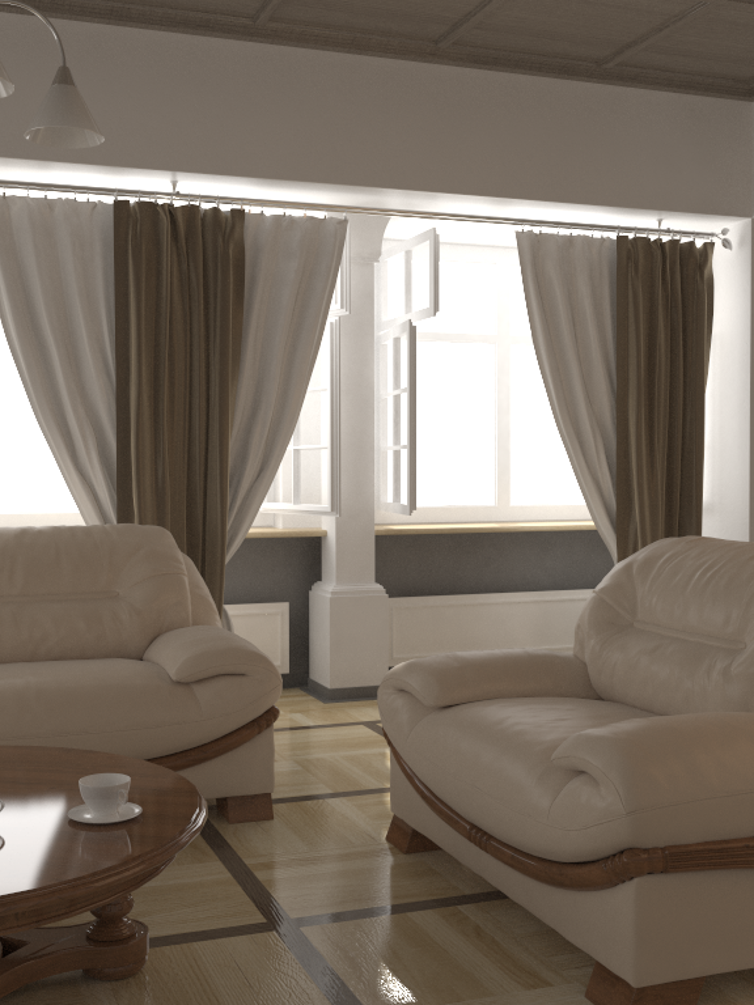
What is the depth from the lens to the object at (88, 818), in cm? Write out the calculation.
Opposite edges: (67, 815), (142, 812)
True size across the line of sight ≈ 15.4 cm
Size in pixels = √((142 − 67)² + (815 − 812)²) = 75 px
Focal length ≈ 1160 px
Distance = focal length × true size / size in pixels = 1160 × 15.4 / 75 = 238.2 cm
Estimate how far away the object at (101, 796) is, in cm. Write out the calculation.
Opposite edges: (78, 783), (130, 783)
True size across the line of sight ≈ 10.6 cm
Size in pixels = 130 − 78 = 52 px
Distance = focal length × true size / size in pixels = 1160 × 10.6 / 52 = 236.5 cm
